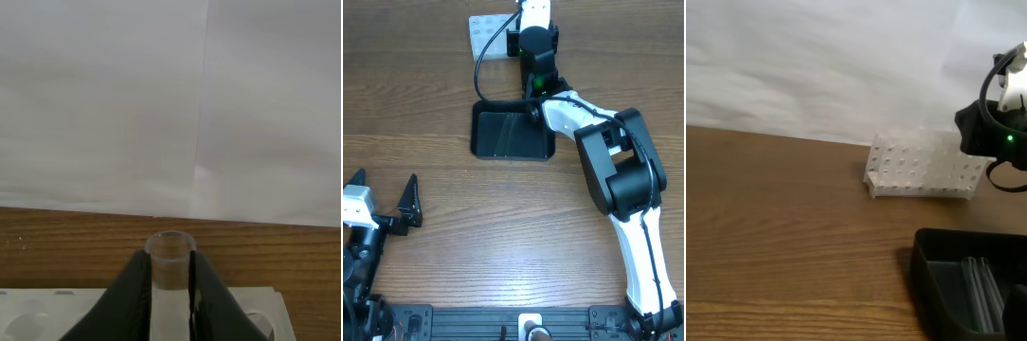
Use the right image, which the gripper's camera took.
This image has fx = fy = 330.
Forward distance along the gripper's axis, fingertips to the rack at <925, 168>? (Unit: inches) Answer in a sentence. The approach-axis offset between the TCP and the rack at <925, 168> is 15.4 in.
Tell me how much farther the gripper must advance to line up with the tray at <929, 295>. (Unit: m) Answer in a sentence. Measured along the approach axis, the fingertips are short of the tray at <929, 295> by 0.174 m.
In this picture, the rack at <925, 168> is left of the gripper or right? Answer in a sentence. Relative to the gripper, the rack at <925, 168> is on the right.
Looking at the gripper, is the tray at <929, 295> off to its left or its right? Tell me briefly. Measured against the claw, the tray at <929, 295> lies right.
